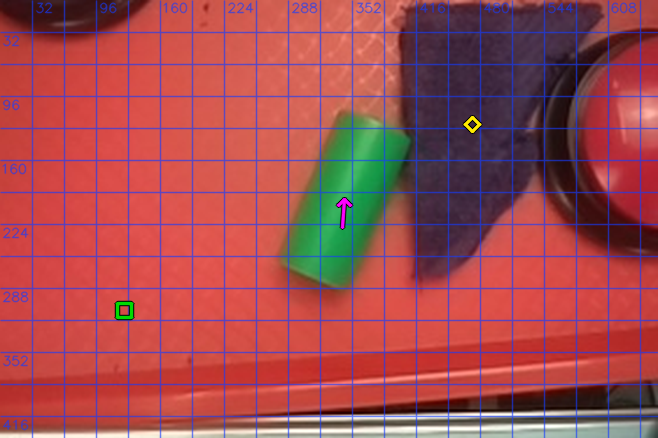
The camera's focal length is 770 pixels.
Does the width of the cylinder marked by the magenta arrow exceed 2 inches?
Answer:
no
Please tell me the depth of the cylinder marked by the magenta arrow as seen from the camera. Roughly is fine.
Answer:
11 inches
